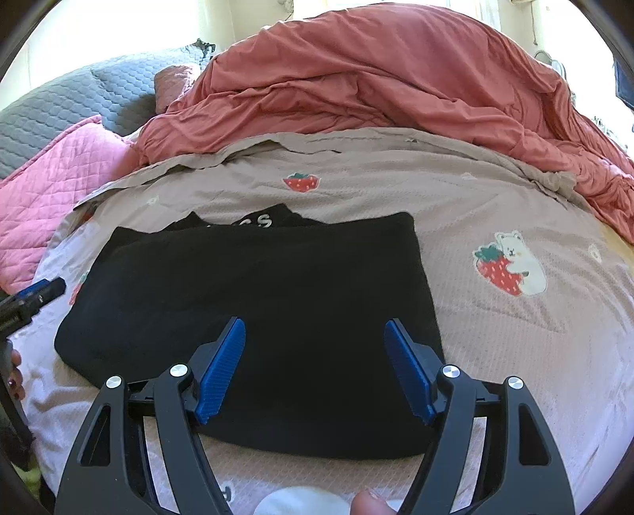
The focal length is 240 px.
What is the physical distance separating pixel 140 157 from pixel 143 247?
1.936 feet

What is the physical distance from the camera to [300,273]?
214 mm

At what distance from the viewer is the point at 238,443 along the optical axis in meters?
0.117

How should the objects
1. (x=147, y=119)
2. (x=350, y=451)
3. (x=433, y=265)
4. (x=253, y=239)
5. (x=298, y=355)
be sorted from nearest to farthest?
(x=350, y=451) → (x=298, y=355) → (x=433, y=265) → (x=253, y=239) → (x=147, y=119)

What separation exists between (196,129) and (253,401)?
0.562 metres

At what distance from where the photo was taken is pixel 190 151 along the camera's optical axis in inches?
18.17

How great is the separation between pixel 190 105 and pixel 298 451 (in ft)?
2.736

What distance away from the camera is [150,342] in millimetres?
160

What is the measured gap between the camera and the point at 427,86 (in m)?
0.372

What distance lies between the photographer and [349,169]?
0.361 meters

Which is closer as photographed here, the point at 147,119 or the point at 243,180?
the point at 243,180

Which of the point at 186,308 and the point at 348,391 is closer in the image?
the point at 348,391

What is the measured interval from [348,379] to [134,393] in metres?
0.125

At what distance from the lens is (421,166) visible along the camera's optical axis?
13.59 inches

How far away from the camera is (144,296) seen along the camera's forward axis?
19.7 centimetres

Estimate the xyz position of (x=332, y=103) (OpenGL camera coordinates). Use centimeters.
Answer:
(3.7, 33.7, -44.1)

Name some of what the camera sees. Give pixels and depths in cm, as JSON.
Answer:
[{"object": "pale bedsheet", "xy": [495, 337], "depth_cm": 15.0}, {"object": "black garment", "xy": [254, 301], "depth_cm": 19.6}]

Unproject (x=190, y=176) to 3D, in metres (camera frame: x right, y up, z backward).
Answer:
(-0.263, 0.178, -0.443)
